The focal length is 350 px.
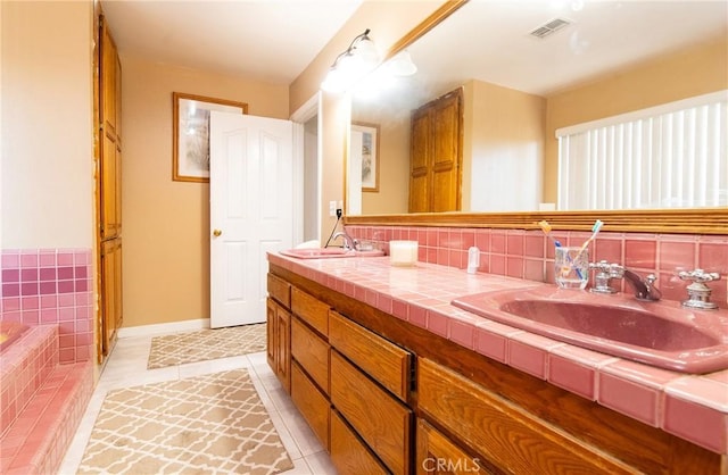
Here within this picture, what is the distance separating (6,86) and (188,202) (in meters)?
1.49

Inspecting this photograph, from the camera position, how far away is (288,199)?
11.3ft

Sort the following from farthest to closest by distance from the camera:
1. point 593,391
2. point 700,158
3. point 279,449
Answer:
1. point 279,449
2. point 700,158
3. point 593,391

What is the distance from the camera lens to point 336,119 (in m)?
2.53

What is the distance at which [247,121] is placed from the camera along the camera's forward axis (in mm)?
3205

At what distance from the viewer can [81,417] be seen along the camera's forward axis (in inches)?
66.8

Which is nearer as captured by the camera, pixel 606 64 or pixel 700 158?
pixel 700 158

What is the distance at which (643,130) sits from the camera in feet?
2.97

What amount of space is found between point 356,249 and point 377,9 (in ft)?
4.58

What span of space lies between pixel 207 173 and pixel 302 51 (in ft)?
4.46

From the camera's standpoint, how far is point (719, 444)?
0.35m

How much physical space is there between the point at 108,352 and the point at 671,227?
3005mm

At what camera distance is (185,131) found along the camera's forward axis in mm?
3100

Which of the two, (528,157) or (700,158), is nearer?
(700,158)

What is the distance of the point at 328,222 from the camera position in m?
2.66

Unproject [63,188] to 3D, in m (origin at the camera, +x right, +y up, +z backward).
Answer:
(-1.57, 0.26, -1.84)

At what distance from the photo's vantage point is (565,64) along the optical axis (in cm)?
109

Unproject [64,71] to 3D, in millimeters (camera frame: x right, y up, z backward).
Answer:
(-1549, 861, -1820)

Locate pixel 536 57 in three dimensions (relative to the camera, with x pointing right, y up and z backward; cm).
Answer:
(57, 60, -117)

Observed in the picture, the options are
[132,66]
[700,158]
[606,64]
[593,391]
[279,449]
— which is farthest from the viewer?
[132,66]

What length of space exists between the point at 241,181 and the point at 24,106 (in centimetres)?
156

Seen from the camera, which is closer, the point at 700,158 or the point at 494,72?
the point at 700,158

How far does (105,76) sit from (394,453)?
260 centimetres
